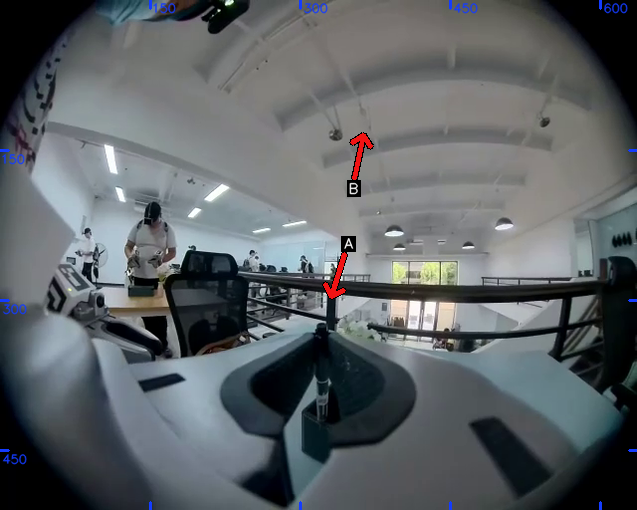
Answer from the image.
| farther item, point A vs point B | point B |
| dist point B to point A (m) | 3.3 |
